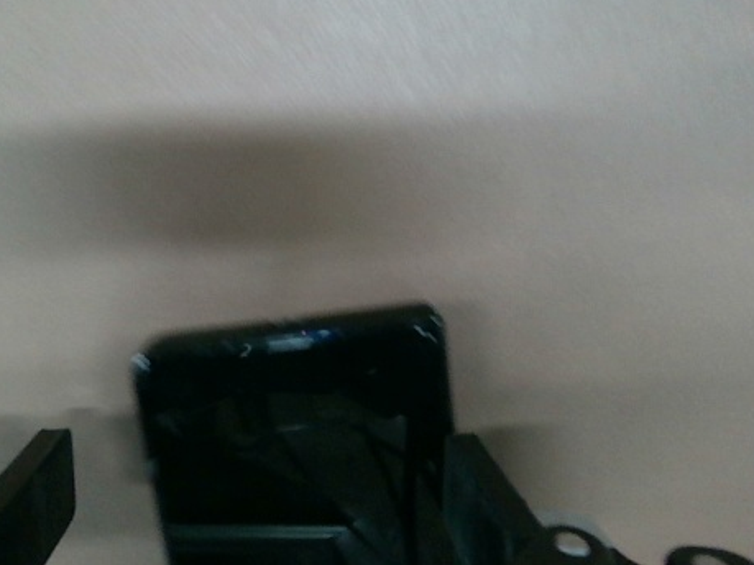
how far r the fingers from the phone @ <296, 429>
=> 2.6 cm
